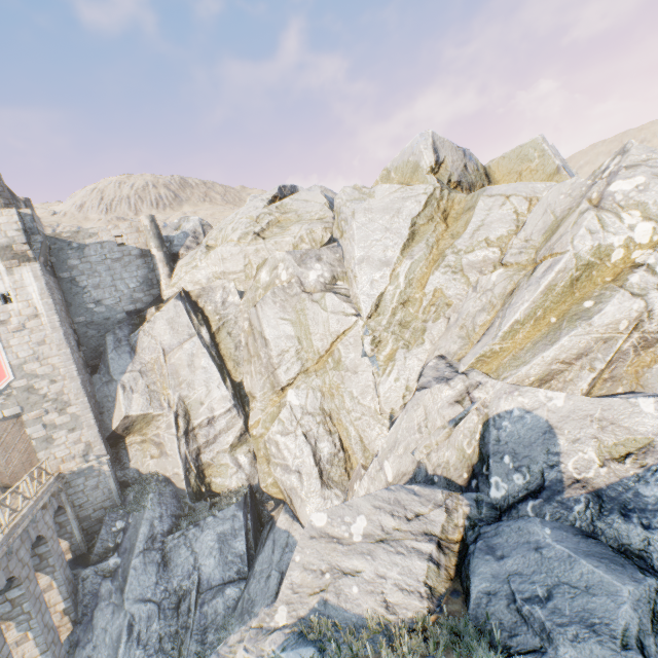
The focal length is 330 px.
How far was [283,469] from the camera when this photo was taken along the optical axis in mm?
16547

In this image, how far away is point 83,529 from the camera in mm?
19125

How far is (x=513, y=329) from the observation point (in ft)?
30.5

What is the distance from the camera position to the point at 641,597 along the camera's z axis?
14.1ft

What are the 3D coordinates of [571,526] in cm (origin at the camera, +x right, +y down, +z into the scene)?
(411, 336, 558)

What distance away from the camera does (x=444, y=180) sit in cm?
1683

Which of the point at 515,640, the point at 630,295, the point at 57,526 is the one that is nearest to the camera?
the point at 515,640

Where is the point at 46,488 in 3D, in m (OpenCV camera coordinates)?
(-14.33, 8.12, 16.70)

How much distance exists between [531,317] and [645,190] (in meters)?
4.10

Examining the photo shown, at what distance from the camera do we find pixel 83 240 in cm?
2206

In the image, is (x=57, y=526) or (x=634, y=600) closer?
(x=634, y=600)

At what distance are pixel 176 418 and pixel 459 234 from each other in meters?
18.7

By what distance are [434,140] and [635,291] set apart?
13.2 m

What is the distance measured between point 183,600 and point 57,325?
52.6ft

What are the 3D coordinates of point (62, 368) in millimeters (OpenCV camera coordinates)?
(-15357, 2278, 18938)

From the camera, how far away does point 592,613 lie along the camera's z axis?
4.36m

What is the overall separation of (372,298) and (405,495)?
9.12 metres

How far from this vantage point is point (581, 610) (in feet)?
14.6

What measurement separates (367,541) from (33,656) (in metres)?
16.4

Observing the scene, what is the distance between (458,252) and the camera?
14344 mm

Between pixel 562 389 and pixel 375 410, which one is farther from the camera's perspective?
pixel 375 410

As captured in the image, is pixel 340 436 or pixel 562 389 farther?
pixel 340 436

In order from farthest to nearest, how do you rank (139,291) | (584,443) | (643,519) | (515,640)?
(139,291) > (584,443) > (643,519) > (515,640)
